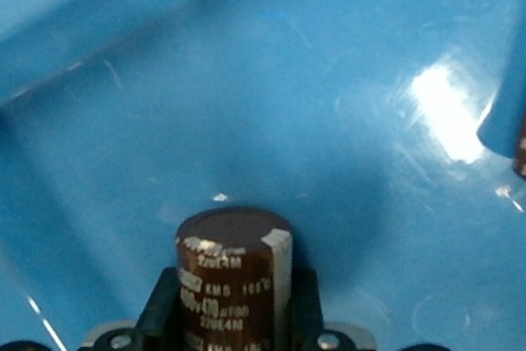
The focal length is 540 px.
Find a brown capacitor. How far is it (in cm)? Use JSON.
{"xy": [226, 311], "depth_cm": 13.0}
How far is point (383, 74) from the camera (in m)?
0.14
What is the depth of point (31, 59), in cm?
13.0
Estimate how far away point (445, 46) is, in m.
0.14
